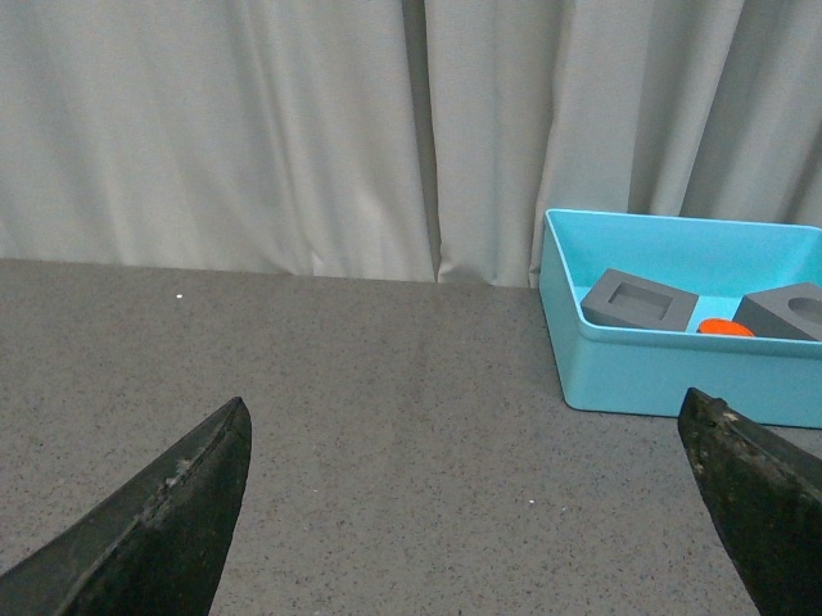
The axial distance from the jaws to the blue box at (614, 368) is 11 inches.
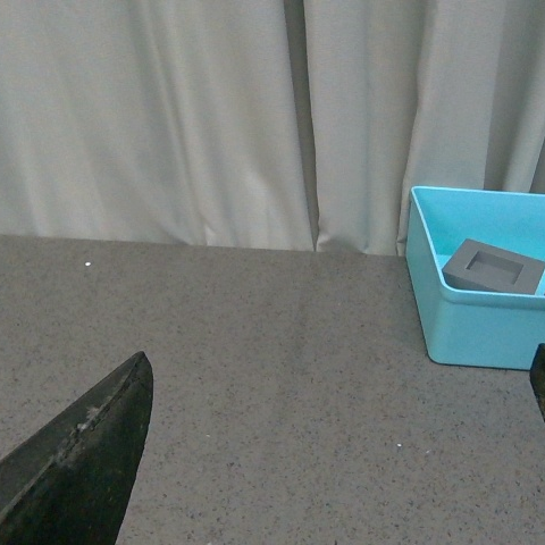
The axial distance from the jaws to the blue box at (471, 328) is 11 inches.
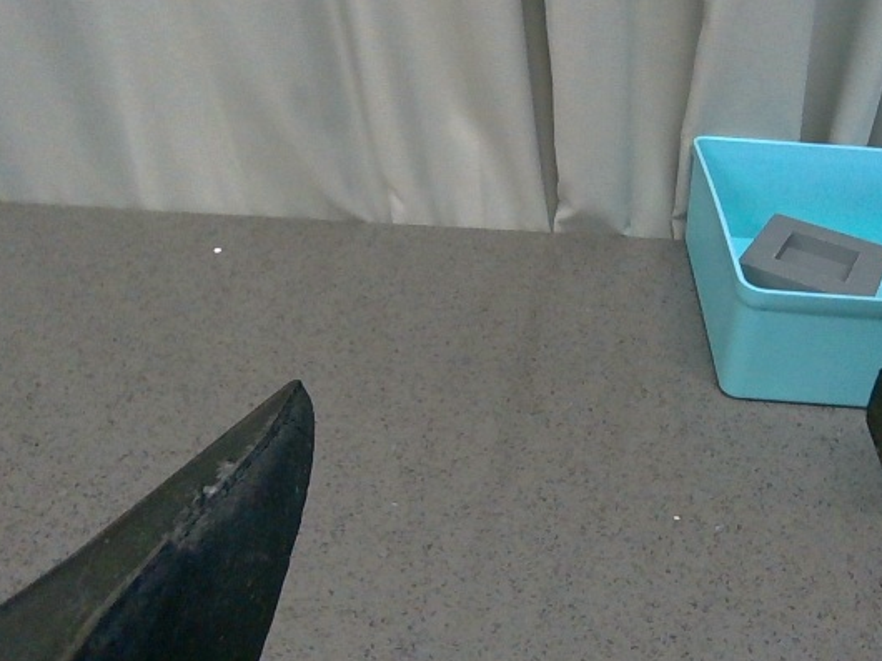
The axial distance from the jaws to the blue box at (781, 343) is 11 inches.
